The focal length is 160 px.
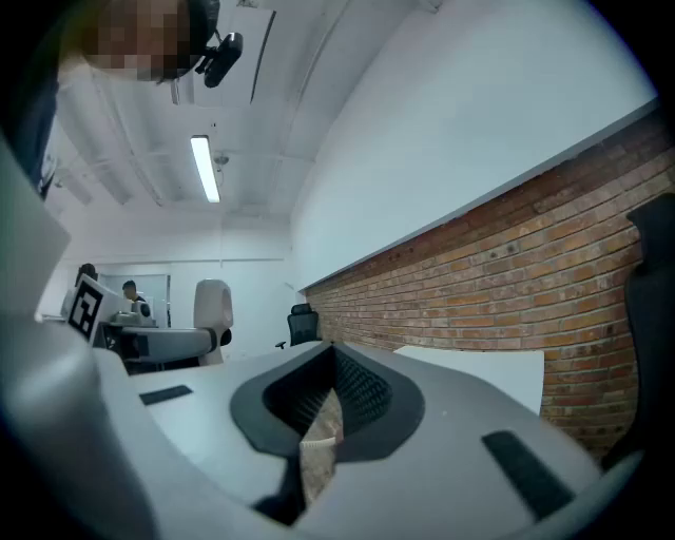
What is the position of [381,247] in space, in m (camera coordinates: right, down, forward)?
(0.284, -0.134, 1.021)

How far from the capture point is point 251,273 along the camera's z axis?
288.6cm

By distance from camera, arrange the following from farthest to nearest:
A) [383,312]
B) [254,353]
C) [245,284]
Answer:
[245,284] → [254,353] → [383,312]

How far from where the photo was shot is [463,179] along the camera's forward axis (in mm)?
528

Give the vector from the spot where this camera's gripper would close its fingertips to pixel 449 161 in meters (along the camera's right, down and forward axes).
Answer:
(0.520, -0.539, 0.457)

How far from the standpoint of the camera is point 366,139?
3.459ft

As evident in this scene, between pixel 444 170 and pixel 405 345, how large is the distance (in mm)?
1081

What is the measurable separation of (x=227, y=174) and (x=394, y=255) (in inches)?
108.43

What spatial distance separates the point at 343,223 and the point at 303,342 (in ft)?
6.062

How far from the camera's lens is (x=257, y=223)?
3.207 m

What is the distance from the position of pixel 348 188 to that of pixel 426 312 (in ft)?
3.833

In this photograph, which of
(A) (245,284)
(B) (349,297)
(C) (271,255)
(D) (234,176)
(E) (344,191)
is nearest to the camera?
(E) (344,191)

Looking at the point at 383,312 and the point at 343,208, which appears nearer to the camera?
the point at 383,312

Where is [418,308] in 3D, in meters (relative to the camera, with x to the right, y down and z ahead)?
(0.505, 0.257, 0.927)

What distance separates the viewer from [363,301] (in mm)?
1441

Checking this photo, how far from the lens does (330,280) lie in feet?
6.732

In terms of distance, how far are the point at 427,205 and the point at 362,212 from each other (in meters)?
0.553

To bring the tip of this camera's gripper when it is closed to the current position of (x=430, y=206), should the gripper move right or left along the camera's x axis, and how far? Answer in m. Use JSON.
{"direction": "right", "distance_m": 0.461}

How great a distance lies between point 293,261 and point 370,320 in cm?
233.0

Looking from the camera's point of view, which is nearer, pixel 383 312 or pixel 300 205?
pixel 383 312

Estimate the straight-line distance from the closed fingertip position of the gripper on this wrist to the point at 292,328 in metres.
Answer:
2.546

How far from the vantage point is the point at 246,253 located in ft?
9.641

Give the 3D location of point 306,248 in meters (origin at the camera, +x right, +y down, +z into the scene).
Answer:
(-0.494, -0.303, 2.458)

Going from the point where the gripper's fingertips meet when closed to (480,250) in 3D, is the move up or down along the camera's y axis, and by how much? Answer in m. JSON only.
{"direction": "up", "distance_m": 0.134}

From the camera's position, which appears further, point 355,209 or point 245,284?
point 245,284

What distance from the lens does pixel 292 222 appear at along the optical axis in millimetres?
3285

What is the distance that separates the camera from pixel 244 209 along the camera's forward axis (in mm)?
2984
